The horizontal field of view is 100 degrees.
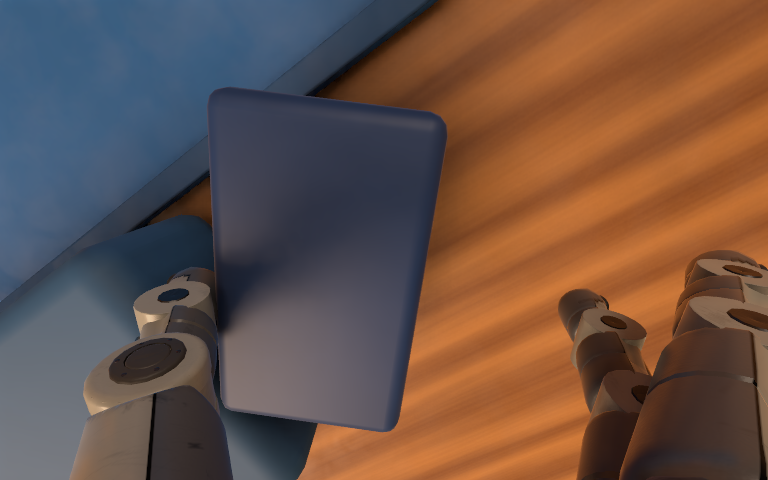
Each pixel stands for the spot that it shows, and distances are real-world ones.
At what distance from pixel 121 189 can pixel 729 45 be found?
403 millimetres

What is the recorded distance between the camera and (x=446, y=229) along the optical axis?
0.771ft

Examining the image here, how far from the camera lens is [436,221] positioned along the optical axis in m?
0.234

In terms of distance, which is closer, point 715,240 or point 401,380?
point 401,380

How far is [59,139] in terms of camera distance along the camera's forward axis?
22.3cm

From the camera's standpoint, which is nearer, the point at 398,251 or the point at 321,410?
the point at 398,251

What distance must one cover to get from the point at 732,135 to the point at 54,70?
1.438 ft

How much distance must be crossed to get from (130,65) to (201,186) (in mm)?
83

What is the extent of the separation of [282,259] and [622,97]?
226 mm

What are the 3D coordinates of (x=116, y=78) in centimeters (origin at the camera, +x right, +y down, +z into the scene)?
(-17.3, -10.4, 20.8)

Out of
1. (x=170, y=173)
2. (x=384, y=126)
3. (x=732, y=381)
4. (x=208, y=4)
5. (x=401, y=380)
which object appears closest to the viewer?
(x=732, y=381)

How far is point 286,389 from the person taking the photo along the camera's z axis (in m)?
0.150

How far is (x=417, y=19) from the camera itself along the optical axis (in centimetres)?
19.6

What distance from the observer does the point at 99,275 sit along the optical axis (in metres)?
0.154

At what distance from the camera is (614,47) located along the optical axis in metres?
0.195

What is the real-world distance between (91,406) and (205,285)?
6.0cm

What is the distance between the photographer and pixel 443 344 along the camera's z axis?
0.265m

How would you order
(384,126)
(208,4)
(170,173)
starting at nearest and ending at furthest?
(384,126)
(208,4)
(170,173)

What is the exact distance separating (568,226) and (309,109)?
0.199 metres

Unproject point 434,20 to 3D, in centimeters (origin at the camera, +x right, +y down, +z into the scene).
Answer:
(3.1, -13.3, 19.6)

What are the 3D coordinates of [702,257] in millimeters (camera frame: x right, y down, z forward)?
(120, 7, 122)

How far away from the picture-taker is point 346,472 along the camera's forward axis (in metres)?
0.316
